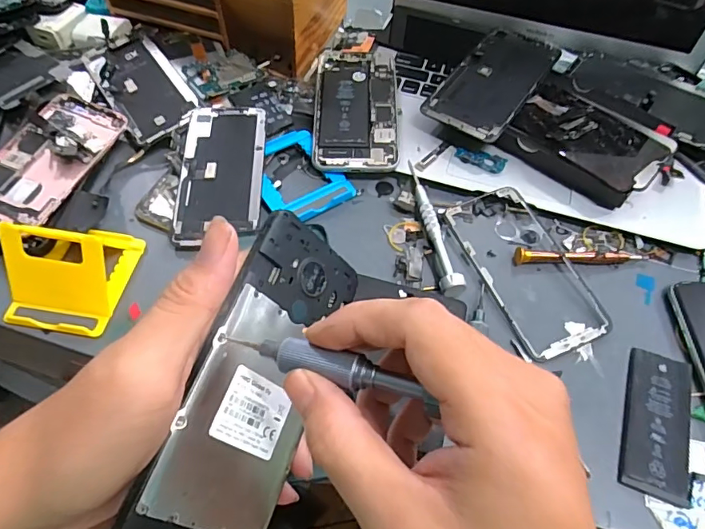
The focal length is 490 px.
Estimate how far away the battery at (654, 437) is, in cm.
31.1
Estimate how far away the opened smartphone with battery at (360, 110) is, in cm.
44.5
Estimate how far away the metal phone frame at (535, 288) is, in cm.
37.1
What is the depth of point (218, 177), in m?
0.399
